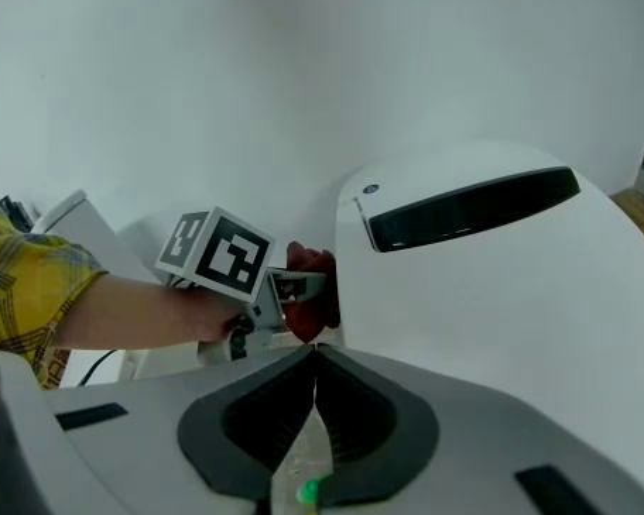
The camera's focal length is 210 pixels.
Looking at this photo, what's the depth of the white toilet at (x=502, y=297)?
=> 148 mm
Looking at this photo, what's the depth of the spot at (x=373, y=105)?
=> 302 mm
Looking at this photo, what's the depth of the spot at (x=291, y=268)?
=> 294 mm
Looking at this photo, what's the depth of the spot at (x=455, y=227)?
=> 190 mm
